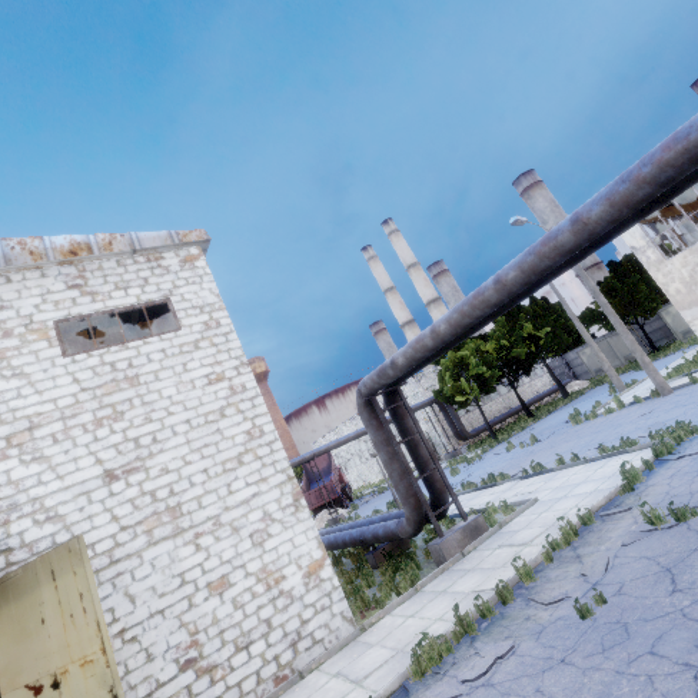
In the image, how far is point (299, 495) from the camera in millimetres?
11951

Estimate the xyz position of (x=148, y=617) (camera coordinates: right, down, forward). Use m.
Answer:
(-4.10, 5.37, 9.61)

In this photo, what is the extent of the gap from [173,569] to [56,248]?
837 cm

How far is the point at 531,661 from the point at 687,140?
7.31 meters

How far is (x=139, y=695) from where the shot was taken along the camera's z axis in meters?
9.11

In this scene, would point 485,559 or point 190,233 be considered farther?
point 190,233

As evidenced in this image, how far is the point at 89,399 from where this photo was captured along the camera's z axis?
1064 cm

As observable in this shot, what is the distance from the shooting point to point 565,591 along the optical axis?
8196 mm

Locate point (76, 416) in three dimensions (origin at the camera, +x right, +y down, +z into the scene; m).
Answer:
(-6.26, 1.51, 10.39)

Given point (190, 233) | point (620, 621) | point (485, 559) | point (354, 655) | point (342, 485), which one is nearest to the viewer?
point (620, 621)

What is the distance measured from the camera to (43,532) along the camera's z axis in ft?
30.7

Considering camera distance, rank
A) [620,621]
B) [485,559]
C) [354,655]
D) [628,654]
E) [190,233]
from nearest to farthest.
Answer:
[628,654]
[620,621]
[354,655]
[485,559]
[190,233]

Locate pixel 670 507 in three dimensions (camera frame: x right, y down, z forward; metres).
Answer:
(5.72, 2.76, 8.74)

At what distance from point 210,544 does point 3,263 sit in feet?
27.4

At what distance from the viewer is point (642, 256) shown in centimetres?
2449

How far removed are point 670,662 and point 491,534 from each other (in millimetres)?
8022

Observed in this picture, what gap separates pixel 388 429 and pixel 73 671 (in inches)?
341

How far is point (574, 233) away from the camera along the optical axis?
7526mm

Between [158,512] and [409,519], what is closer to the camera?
[158,512]

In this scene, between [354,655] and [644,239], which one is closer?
[354,655]

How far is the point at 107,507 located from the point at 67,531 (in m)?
0.82

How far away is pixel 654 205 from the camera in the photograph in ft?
24.6

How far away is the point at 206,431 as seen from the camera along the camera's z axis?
1155 cm
